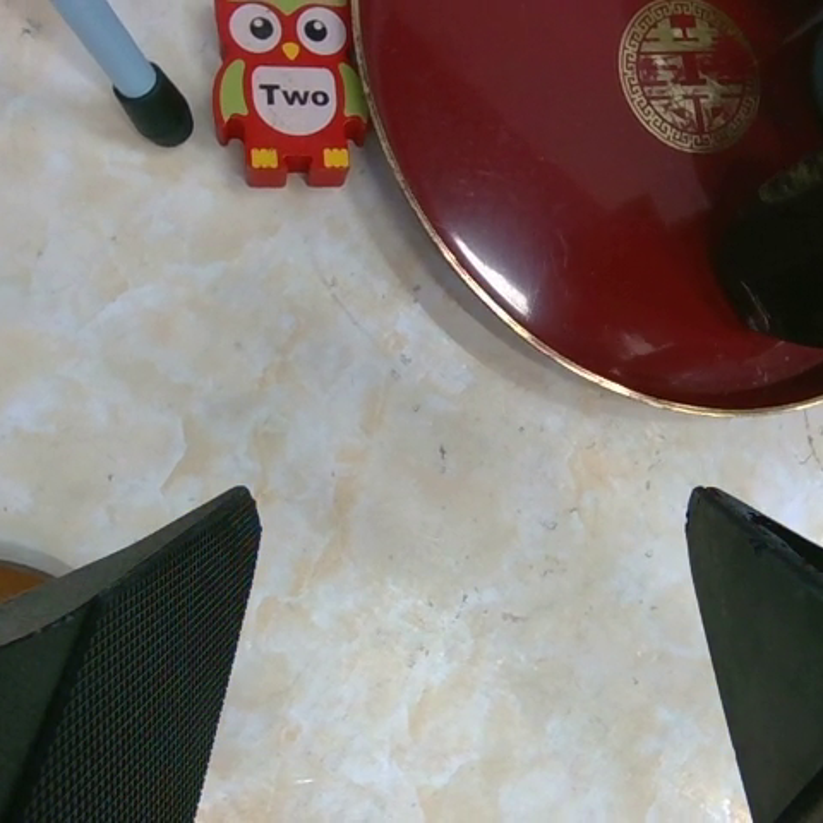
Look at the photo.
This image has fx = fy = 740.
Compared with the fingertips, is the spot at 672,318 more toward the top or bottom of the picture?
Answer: top
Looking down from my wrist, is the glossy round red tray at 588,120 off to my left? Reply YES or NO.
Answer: NO
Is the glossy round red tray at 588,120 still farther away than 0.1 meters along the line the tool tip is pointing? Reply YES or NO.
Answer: YES
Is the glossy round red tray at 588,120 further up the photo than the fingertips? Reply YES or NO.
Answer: YES
